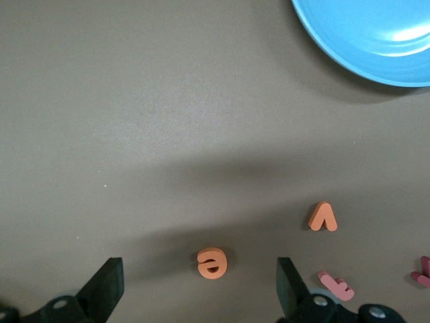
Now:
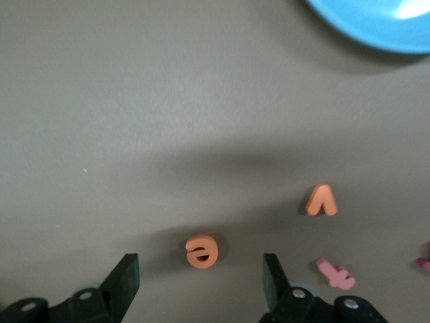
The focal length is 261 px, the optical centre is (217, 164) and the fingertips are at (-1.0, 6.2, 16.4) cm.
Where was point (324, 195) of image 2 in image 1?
[325, 212]
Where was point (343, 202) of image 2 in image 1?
[343, 219]
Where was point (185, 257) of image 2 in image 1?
[197, 268]
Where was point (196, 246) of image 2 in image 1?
[207, 258]
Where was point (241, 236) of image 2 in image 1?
[248, 249]
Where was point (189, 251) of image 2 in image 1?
[200, 262]
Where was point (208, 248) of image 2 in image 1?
[218, 260]
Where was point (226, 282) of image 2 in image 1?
[233, 292]
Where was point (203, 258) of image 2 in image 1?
[213, 269]
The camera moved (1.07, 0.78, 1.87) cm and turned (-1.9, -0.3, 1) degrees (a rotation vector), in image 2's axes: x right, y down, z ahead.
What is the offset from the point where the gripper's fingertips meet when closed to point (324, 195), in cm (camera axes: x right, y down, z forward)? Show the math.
In image 1: (325, 212)
Lens distortion: small
Corrected for the turn = (325, 212) rotated by (1.9, 0.3, -1) degrees = (327, 201)
Disparity in y = 201 - 195 = 6 px, too small to triangulate
Estimated depth ≈ 20.2 cm
Right of the camera = (x - centre x) * depth / focal length = (324 - 217) * 20.2 / 261 = 8.3 cm
Down from the camera = (y - centre y) * depth / focal length = (195 - 164) * 20.2 / 261 = 2.4 cm
Offset = (right, down, depth) - fingertips = (8.3, 2.4, 20.2) - (-1.0, 6.2, 16.4) = (9.3, -3.8, 3.8) cm
Between the fingers? no
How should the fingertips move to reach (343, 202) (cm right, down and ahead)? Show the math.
In image 1: (343, 219)
Lens distortion: small
Corrected for the turn = (343, 219) rotated by (1.9, 0.3, -1) degrees = (345, 208)
Disparity in y = 208 - 202 = 6 px, too small to triangulate
Estimated depth ≈ 20.9 cm
Right of the camera = (x - centre x) * depth / focal length = (343 - 217) * 20.9 / 261 = 10.1 cm
Down from the camera = (y - centre y) * depth / focal length = (202 - 164) * 20.9 / 261 = 3.0 cm
Offset = (right, down, depth) - fingertips = (10.1, 3.0, 20.9) - (-1.0, 6.2, 16.4) = (11.1, -3.2, 4.5) cm
Between the fingers? no
